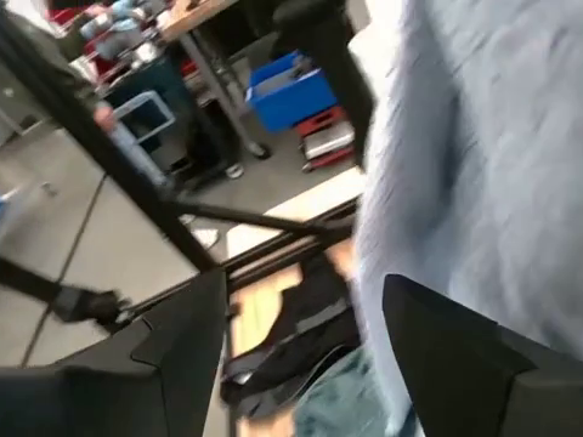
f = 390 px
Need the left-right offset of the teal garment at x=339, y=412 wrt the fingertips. 69 millimeters right.
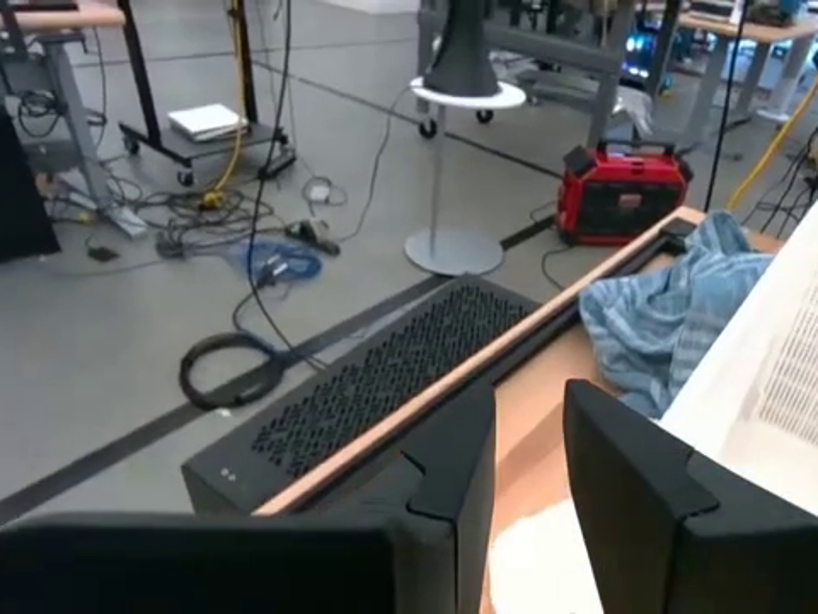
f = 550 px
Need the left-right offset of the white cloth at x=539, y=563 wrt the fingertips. 25 millimeters right.
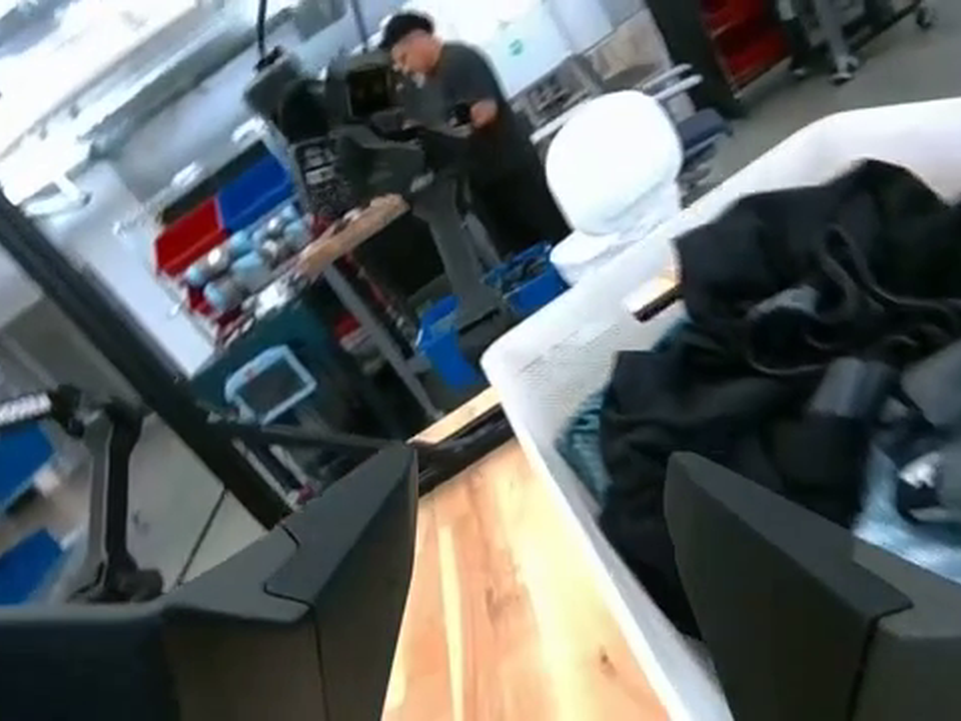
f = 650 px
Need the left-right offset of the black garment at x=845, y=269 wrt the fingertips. 160 millimeters right.
